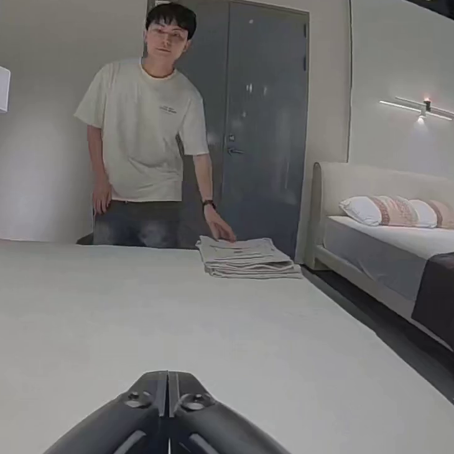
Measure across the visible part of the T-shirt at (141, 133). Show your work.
True size ≈ 61.7 cm
Edge pixels: (133, 59), (149, 201)
Size in pixels = √((149 − 133)² + (201 − 59)²) = 143 px
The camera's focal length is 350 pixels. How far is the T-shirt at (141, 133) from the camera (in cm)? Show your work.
Distance from the camera = focal length × true size ÷ size in pixels = 350 × 61.7 ÷ 143 = 151.0 cm
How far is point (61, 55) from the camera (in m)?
2.619
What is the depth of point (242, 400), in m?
0.480
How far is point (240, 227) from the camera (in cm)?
300.0
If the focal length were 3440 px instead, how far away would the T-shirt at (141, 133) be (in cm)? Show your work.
Distance from the camera = focal length × true size ÷ size in pixels = 3440 × 61.7 ÷ 143 = 1484.3 cm
